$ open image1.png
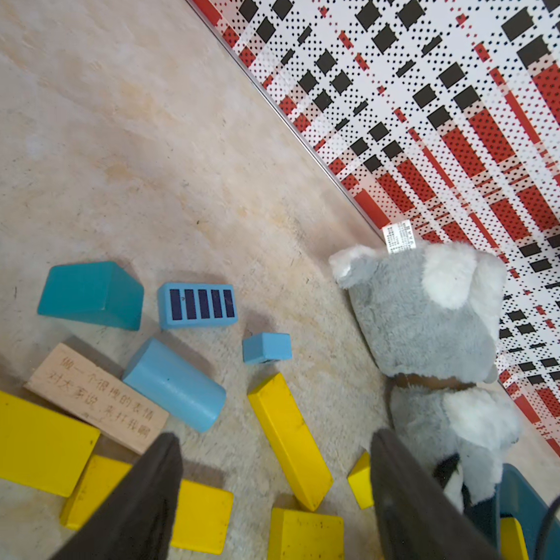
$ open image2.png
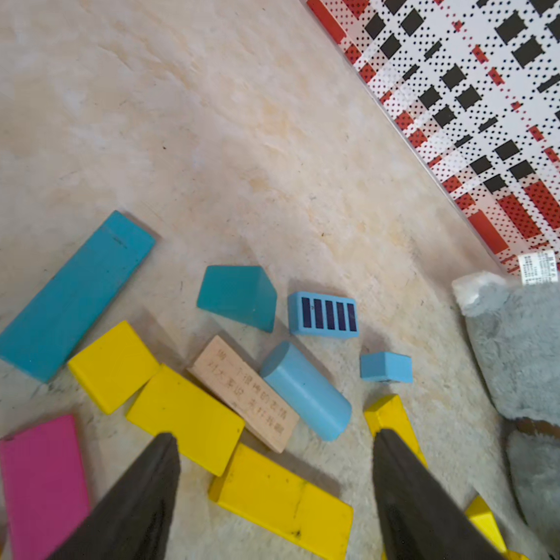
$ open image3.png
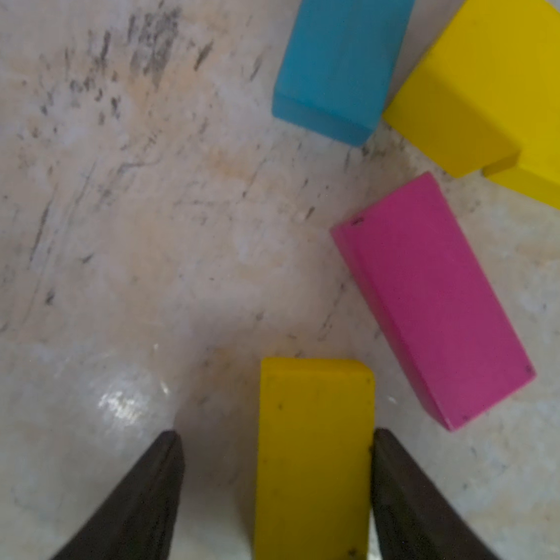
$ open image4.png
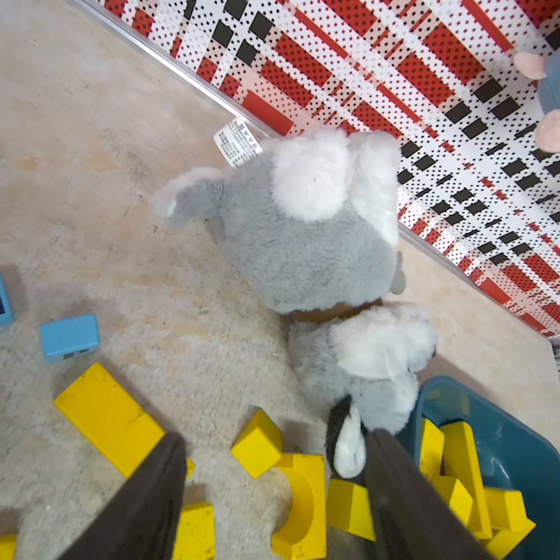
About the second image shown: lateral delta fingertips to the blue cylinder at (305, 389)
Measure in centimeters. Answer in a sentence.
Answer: I'd say 1.9 centimeters right.
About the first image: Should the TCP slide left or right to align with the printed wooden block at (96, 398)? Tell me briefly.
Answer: Easy: left.
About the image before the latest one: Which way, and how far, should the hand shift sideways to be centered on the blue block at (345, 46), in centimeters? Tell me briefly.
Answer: Roughly 1.9 centimeters right.
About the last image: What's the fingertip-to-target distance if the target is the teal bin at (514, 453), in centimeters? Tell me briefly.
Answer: 41.8 centimeters.
